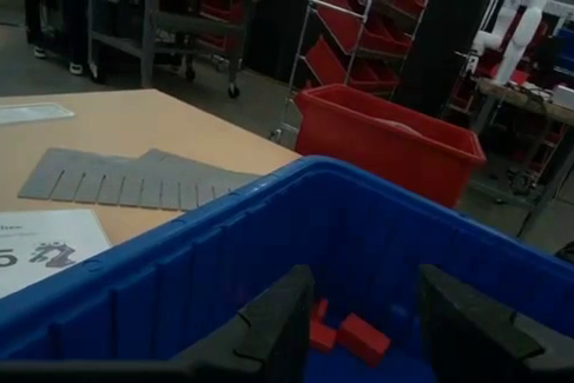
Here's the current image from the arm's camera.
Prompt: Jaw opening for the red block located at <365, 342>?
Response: 0.039 m.

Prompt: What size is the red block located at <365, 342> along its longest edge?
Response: 0.059 m.

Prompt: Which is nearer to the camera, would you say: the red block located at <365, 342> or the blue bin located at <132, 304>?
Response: The blue bin.

